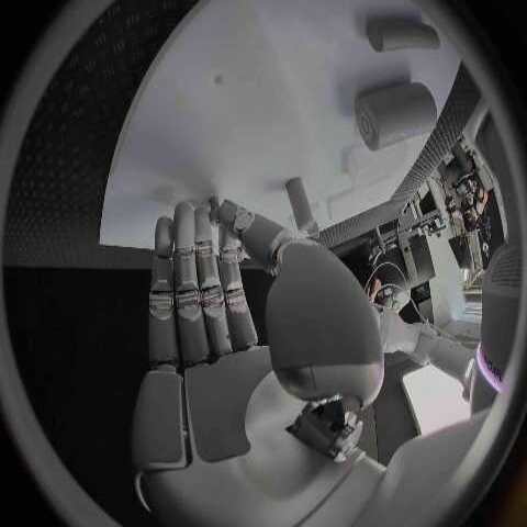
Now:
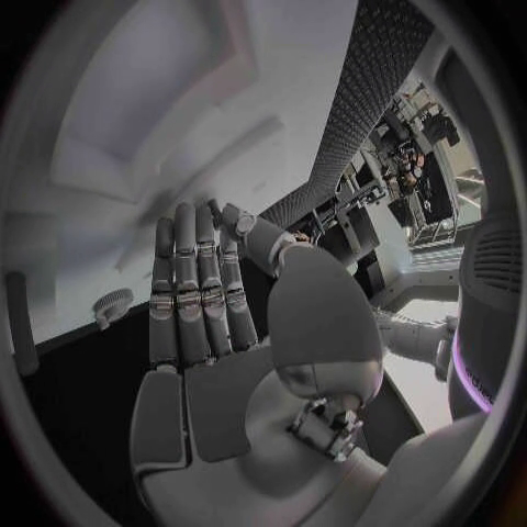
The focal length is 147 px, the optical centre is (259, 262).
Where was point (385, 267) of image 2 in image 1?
[438, 307]
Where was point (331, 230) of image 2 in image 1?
[391, 251]
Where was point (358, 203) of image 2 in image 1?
[419, 231]
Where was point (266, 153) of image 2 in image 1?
[380, 184]
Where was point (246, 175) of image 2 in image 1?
[369, 192]
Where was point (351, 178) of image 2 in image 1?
[415, 204]
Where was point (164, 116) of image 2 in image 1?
[368, 166]
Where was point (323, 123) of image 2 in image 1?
[406, 173]
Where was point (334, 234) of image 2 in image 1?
[393, 256]
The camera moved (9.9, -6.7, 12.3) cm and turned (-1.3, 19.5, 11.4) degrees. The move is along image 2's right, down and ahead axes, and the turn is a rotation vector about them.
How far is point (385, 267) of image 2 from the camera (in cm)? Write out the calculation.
Same point in image 1: (438, 307)
Lens distortion: too large to triangulate
Estimated depth ≈ 251.5 cm
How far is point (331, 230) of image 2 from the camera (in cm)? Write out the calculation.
Same point in image 1: (391, 251)
Lens distortion: too large to triangulate
Estimated depth ≈ 113.0 cm
